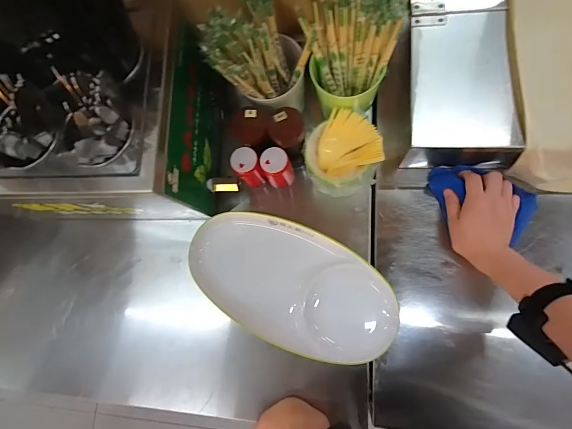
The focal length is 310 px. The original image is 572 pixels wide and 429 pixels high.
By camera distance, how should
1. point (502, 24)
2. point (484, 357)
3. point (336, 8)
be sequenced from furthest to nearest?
1. point (484, 357)
2. point (502, 24)
3. point (336, 8)

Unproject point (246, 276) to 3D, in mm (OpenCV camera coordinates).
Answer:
(-69, 109, 550)

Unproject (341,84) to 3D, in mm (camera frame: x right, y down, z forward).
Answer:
(93, -216, 524)

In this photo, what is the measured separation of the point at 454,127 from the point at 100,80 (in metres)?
0.561

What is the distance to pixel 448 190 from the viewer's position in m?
0.525

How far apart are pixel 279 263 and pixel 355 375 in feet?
0.748

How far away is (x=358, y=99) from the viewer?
536mm

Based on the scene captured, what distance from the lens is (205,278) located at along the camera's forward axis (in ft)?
1.821

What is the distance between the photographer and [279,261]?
0.546m

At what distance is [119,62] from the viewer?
1.316 ft

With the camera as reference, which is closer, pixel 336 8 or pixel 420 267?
pixel 336 8

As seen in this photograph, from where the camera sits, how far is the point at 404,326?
528mm

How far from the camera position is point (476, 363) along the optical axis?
0.517 metres

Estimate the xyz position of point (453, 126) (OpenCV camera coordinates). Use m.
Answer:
(0.305, -0.161, 0.572)

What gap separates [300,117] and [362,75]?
0.114 m

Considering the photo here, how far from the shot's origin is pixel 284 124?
19.51 inches

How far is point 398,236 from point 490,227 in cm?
13.6

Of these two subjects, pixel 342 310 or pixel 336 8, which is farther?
pixel 342 310

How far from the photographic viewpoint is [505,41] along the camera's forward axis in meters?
0.468

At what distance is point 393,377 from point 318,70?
52.4cm

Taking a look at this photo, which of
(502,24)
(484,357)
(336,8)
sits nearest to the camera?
(336,8)

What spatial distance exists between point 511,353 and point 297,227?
0.393 meters
